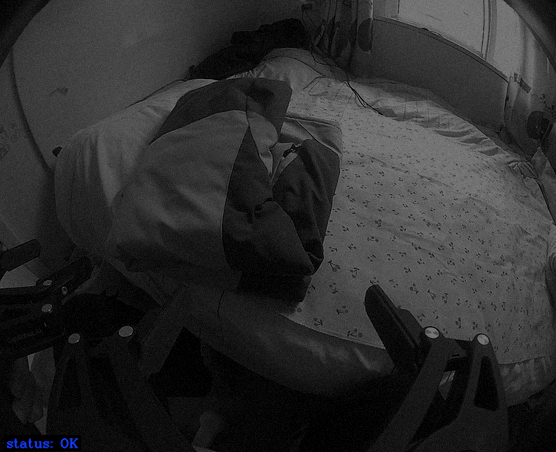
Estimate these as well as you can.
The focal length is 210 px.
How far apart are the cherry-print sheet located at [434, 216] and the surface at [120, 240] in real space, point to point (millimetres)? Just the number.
526
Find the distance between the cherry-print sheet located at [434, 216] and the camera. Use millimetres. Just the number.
359
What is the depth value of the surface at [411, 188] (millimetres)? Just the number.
413
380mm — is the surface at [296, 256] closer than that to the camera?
Yes.
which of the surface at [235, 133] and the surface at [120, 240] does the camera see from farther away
surface at [235, 133]
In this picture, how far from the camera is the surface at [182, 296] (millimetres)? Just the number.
99
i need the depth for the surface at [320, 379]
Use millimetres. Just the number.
227
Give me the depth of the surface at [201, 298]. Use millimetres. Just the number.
274
